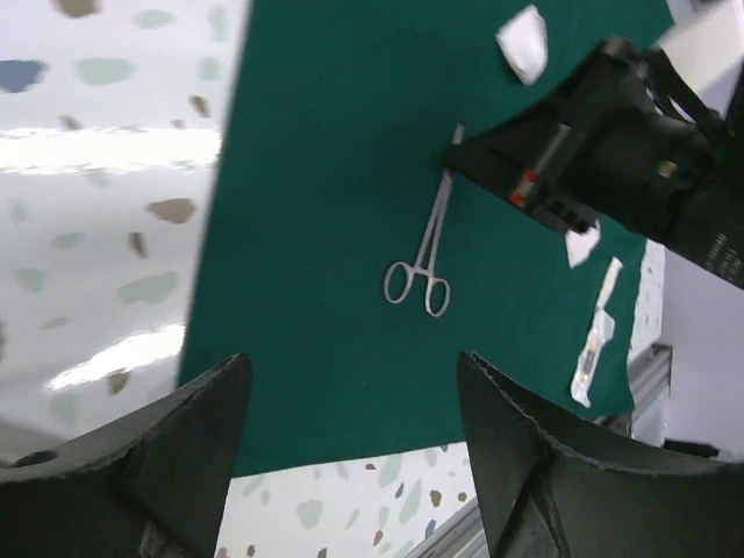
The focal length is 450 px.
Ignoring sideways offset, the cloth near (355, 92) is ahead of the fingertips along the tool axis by 18.4 centimetres.
